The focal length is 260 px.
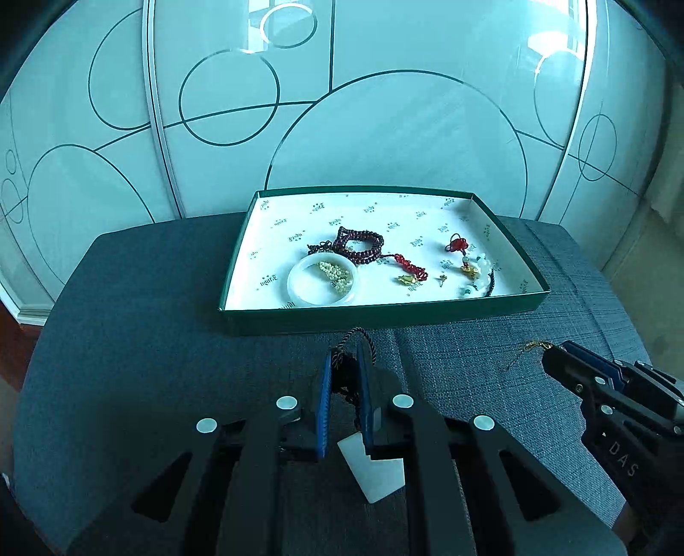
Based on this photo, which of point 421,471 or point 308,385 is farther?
point 308,385

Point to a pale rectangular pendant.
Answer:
(378, 473)

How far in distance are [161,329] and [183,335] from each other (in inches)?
1.17

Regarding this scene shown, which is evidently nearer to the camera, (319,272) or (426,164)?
(319,272)

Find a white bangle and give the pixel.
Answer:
(322,282)

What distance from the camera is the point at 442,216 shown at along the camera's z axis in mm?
368

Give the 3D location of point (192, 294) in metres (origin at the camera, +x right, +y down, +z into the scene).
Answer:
(-0.163, 0.008, 0.246)

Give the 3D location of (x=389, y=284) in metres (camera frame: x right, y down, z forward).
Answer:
(0.046, -0.002, 0.265)

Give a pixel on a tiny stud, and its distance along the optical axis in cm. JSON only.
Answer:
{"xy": [441, 280], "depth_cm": 27.1}

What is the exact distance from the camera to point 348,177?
378mm

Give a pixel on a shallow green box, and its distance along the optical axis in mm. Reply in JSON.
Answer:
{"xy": [376, 314], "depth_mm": 210}

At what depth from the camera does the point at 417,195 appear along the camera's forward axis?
35.9 centimetres

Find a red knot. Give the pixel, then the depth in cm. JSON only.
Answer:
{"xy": [458, 246], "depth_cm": 29.3}

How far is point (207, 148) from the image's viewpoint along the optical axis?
1.024 ft

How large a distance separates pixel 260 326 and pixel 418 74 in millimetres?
371

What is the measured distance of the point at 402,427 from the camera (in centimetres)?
7.0

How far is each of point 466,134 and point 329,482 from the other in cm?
46.2

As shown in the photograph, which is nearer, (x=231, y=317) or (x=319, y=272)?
(x=231, y=317)

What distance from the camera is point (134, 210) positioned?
1.159 feet

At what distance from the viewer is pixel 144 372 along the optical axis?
17.8cm

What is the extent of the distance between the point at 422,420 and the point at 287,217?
324 millimetres

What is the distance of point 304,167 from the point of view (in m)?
0.359

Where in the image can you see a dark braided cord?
(370, 347)
